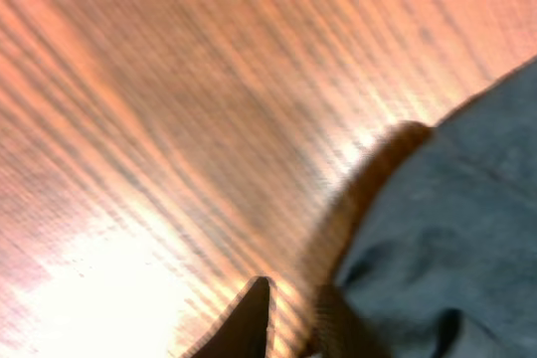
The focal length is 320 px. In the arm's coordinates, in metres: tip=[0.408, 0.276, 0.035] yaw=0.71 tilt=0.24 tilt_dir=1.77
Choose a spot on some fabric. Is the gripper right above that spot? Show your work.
Fabric: pixel (475, 278)
Going straight down, the gripper lands at: (282, 237)
Error right in the picture: about 0.090 m
Error up in the picture: about -0.023 m
Picture right, in the arm's axes = (cos(yaw), sin(yaw)) = (cos(0.71), sin(0.71)) = (0.758, 0.652)
Picture up, in the arm's axes = (-sin(yaw), cos(yaw)) = (-0.652, 0.758)
Move = error right * picture right + error up * picture up = 0.090 * (0.758, 0.652) + (-0.023) * (-0.652, 0.758) = (0.083, 0.041) m
Goal = tip + move = (0.408, 0.276) + (0.083, 0.041) = (0.491, 0.317) m
Length of the move = sqrt(0.083^2 + 0.041^2) = 0.093 m
Lined up (within 0.02 m)? 0.093 >= 0.02, so no
